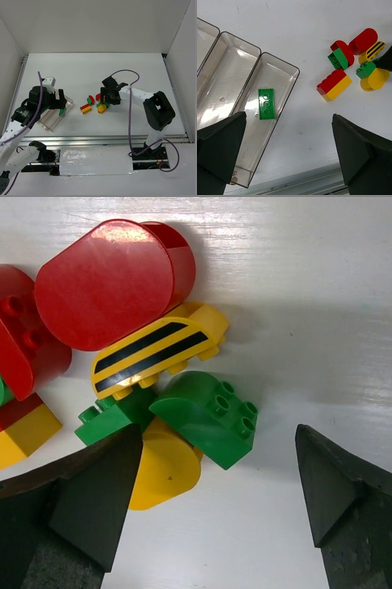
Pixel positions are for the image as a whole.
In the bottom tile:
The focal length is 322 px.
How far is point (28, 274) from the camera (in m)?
0.16
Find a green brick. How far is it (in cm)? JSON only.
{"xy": [109, 419], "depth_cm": 15.1}
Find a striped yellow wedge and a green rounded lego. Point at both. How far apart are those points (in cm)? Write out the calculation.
Striped yellow wedge: at (153, 352), depth ≈ 13.2 cm
Green rounded lego: at (207, 417), depth ≈ 14.2 cm
Offset across the image ≈ 3.5 cm
Depth offset = 14.2 - 13.2 = 1.0 cm
Straight-line distance = √(offset across the image² + depth offset²) = √(3.5² + 1.0²) = 3.6 cm
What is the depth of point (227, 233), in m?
0.14
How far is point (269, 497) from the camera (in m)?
0.20
